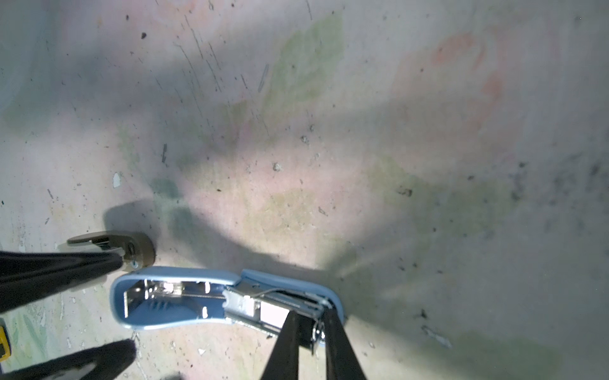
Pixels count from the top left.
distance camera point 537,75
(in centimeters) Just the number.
6.8

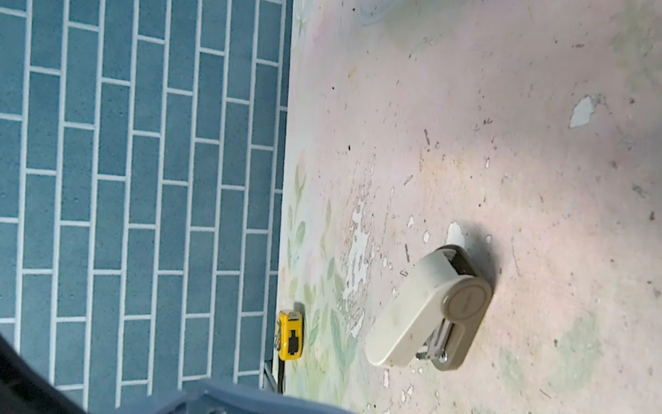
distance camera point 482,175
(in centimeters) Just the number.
22.9

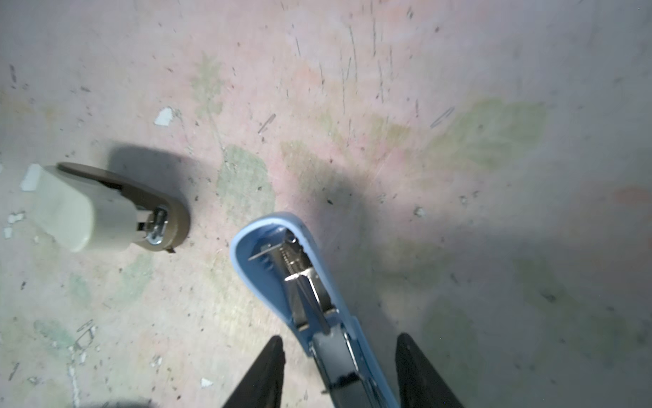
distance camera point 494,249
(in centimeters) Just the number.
10.0

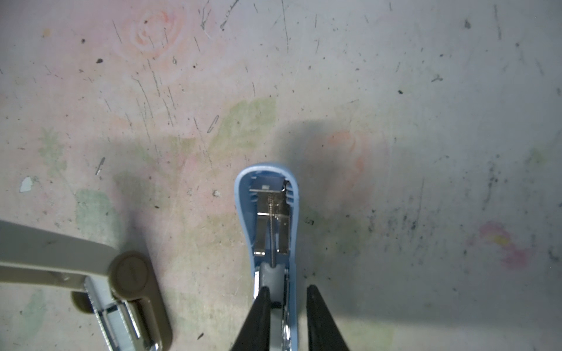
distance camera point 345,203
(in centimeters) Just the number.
11.5

